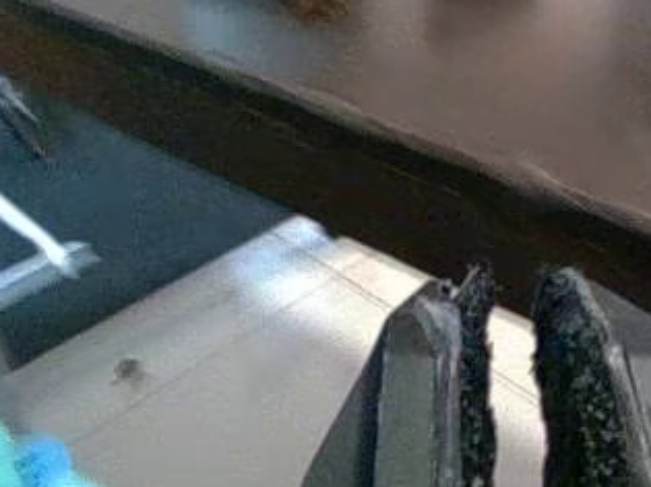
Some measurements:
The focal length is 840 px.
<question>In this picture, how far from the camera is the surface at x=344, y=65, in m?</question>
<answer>~0.369 m.</answer>
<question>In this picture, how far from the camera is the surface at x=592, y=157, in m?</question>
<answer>~0.292 m.</answer>
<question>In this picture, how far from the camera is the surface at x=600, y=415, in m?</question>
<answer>~0.080 m.</answer>
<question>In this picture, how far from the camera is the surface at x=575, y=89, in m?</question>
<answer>~0.335 m.</answer>
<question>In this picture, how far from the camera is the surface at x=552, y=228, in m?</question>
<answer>~0.286 m.</answer>
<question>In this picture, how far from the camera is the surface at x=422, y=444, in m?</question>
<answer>~0.076 m.</answer>
